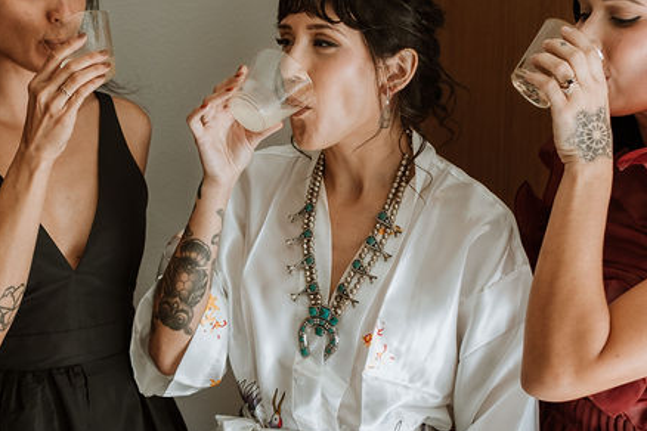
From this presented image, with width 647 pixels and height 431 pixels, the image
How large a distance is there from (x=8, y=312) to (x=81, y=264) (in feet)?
0.51

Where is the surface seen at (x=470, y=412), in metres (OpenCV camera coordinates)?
(0.19, 0.26, 1.54)

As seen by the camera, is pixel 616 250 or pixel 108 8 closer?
pixel 616 250

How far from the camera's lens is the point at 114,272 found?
1620mm

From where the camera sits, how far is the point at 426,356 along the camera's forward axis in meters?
1.54

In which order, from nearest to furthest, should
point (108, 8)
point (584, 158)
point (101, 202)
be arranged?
point (584, 158) < point (101, 202) < point (108, 8)

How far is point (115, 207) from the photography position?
5.34 feet

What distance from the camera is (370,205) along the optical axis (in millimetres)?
1630

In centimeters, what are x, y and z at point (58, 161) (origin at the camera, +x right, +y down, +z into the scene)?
(-40, -8, 163)

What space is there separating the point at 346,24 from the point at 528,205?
409 millimetres

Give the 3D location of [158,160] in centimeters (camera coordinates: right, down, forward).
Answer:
(-34, -11, 226)

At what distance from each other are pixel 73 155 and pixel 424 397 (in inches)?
24.3

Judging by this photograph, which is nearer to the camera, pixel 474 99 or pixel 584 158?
pixel 584 158

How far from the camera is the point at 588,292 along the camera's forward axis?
4.40ft

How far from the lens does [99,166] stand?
1.65m

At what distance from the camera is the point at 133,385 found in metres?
1.63

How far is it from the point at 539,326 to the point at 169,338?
51 cm

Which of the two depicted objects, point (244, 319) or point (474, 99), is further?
point (474, 99)

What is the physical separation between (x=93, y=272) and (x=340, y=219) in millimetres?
368

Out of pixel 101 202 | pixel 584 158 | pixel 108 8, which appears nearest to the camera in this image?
pixel 584 158

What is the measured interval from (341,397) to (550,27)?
561 mm

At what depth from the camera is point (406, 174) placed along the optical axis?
162cm

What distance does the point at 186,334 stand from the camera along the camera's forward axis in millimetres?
1552
